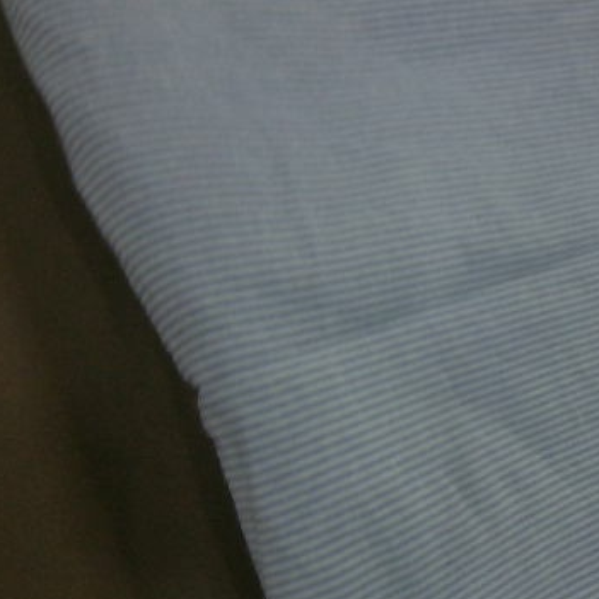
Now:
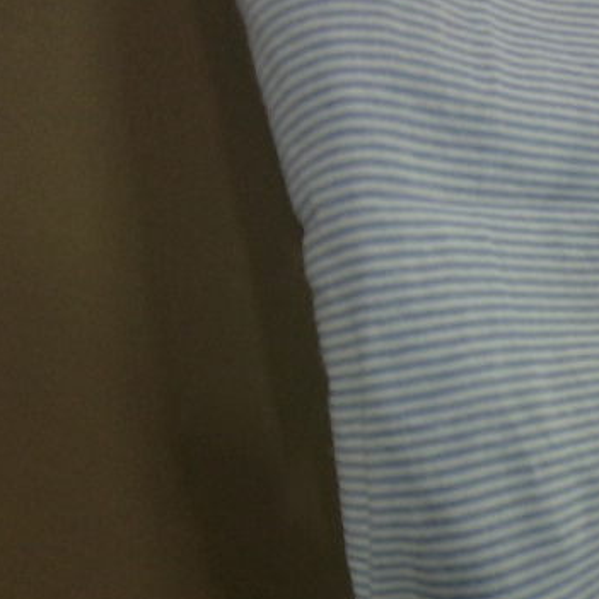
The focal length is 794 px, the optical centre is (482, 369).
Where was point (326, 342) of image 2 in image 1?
[226, 474]
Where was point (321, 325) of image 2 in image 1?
[221, 462]
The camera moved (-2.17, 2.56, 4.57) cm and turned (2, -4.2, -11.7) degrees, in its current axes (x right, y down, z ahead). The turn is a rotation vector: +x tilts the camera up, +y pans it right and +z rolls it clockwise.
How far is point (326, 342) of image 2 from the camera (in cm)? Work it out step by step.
Same point in image 1: (226, 474)
Lens distortion: small
Without the rotation = (226, 474) rotated by (-2, 4.2, 11.7) degrees = (269, 452)
Disparity in y = 452 - 342 = 110 px
Pixels from centre = 452 - 369 = 83 px
Depth = (focal length · move down - pixels from centre · move ahead) / disparity = (794 · 2.56 - 83 · 4.57) / 110 = (2032.64 - 379.31) / 110 = 1653.33 / 110 = 15.0 cm
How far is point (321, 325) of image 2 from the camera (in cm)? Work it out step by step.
Same point in image 1: (221, 462)
Lens distortion: small
Without the rotation = (221, 462) rotated by (-2, 4.2, 11.7) degrees = (267, 440)
Disparity in y = 440 - 325 = 115 px
Pixels from centre = 440 - 369 = 71 px
Depth = (focal length · move down - pixels from centre · move ahead) / disparity = (794 · 2.56 - 71 · 4.57) / 115 = (2032.64 - 324.47) / 115 = 1708.17 / 115 = 14.9 cm
